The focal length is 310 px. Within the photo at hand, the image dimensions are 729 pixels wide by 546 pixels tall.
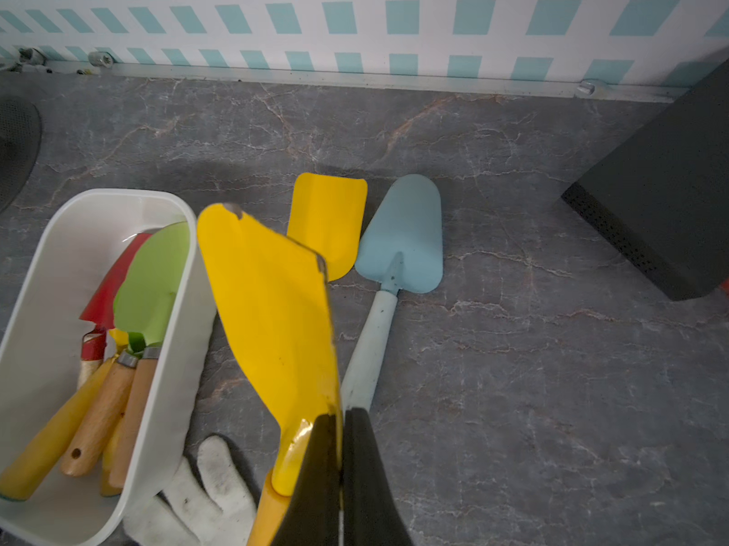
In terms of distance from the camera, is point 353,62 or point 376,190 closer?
point 376,190

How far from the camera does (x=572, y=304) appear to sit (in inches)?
9.64

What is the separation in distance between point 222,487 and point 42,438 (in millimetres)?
145

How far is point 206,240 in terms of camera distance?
9.6 cm

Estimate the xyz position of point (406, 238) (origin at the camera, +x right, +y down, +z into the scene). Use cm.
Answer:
(3.3, -2.8, 25.7)

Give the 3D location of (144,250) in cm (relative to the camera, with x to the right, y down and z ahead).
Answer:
(-18.0, -1.7, 23.5)

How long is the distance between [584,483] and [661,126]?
0.790 ft

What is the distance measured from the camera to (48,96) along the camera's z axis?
389 mm

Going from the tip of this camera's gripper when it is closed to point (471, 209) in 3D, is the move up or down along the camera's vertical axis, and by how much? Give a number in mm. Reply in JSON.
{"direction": "up", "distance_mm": 99}

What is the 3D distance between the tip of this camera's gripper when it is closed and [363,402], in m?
0.126

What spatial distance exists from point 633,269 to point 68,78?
0.683m

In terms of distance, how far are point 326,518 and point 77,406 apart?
29.4cm

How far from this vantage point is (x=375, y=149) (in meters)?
0.295

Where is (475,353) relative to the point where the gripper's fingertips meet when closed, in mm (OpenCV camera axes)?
(92, 10, 150)

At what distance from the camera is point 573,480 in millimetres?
222

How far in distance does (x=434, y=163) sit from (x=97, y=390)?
0.351 metres

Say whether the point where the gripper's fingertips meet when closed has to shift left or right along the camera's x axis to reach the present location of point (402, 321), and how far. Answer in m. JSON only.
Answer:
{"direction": "right", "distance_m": 0.038}

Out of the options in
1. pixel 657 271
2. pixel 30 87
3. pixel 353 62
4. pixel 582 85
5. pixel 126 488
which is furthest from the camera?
pixel 30 87

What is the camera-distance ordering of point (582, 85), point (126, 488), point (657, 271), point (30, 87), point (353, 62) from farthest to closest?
point (30, 87)
point (353, 62)
point (582, 85)
point (657, 271)
point (126, 488)

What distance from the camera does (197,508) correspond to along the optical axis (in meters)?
0.240

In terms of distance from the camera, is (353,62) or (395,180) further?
(353,62)

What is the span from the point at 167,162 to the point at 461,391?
372 millimetres

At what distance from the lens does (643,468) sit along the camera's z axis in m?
0.219

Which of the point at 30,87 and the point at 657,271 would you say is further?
the point at 30,87

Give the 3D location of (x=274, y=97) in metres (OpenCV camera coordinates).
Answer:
(-0.101, -0.182, 0.327)

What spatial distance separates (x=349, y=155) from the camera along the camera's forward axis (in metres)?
0.298

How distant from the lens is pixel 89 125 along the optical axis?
36.3cm
